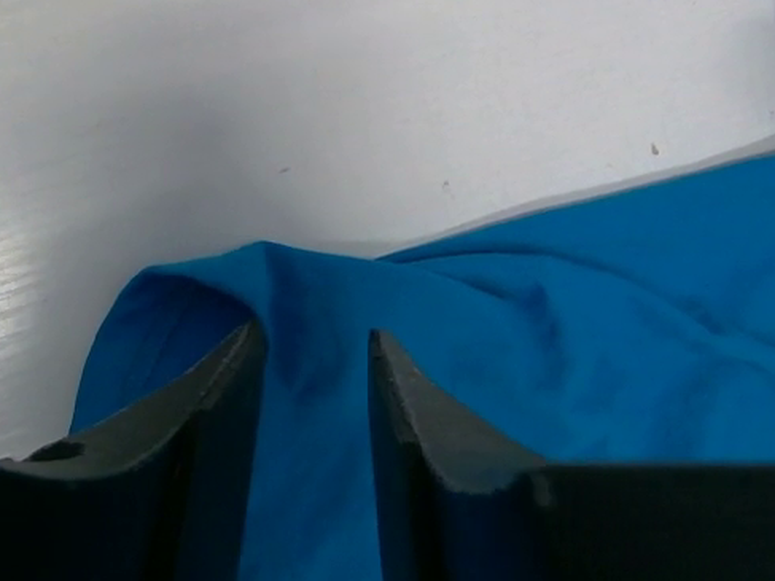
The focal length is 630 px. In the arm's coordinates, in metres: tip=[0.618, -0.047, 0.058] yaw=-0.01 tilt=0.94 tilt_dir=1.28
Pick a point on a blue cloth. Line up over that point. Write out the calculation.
Blue cloth: at (665, 322)
Going straight down, the gripper lands at: (282, 329)
Gap right in the image: about 0.148 m
Gap up in the image: about -0.001 m
Image right, in the arm's axes = (cos(yaw), sin(yaw)) = (cos(-0.01), sin(-0.01)) = (1.000, -0.010)
Image up, in the arm's axes = (-sin(yaw), cos(yaw)) = (0.010, 1.000)
Move = gap right * image right + gap up * image up = 0.148 * (1.000, -0.010) + (-0.001) * (0.010, 1.000) = (0.148, -0.002) m
Target = tip + move = (0.618, -0.047) + (0.148, -0.002) = (0.766, -0.049) m
Distance to move = sqrt(0.148^2 + (-0.002)^2) = 0.148 m
Lined up already (within 0.02 m)? 0.148 >= 0.02, so no
